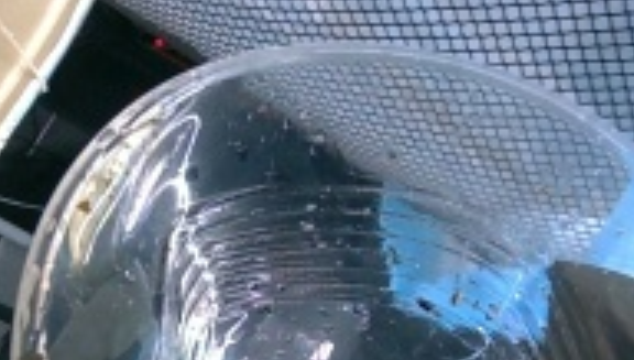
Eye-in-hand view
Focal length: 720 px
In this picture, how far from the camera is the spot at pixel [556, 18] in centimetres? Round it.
18
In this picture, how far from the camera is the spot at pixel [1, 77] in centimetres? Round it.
13
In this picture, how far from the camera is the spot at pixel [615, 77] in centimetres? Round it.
18
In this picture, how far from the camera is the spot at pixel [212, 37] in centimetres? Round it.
24
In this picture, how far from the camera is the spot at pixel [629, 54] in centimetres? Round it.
17
